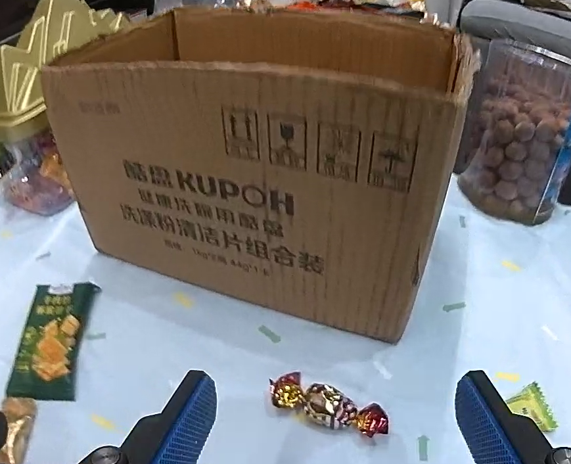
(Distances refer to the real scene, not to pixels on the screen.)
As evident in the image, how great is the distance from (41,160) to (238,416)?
10.95 inches

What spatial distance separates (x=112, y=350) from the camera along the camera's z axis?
22.7cm

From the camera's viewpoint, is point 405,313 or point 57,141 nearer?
point 405,313

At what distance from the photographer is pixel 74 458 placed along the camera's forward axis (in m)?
0.173

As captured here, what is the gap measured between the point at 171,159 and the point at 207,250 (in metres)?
0.061

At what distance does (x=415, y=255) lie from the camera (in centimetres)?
17.3

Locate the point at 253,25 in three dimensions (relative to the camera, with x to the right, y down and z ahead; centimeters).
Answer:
(-2.8, -15.6, 27.9)

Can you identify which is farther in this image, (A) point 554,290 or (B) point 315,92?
(A) point 554,290

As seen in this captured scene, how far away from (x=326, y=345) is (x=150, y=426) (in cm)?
15.4

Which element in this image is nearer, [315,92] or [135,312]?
[315,92]

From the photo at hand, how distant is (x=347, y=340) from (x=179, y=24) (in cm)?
27.7

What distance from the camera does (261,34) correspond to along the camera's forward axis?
281 millimetres

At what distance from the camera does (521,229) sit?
0.295m

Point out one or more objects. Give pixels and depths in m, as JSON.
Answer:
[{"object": "cardboard box", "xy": [265, 181], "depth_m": 0.179}, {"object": "twist-wrapped candy", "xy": [330, 404], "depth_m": 0.181}]

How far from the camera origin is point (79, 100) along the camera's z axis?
193 mm

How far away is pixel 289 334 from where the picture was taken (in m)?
0.233

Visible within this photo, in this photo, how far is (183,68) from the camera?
0.157m

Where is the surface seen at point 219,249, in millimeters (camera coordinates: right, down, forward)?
(-37, 9, 225)
